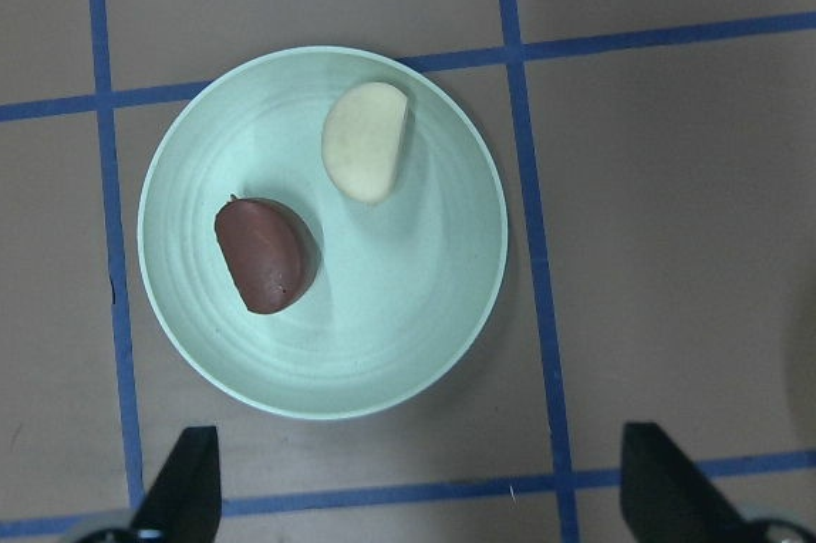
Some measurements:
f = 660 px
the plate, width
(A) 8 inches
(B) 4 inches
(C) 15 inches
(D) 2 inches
(A) 8 inches
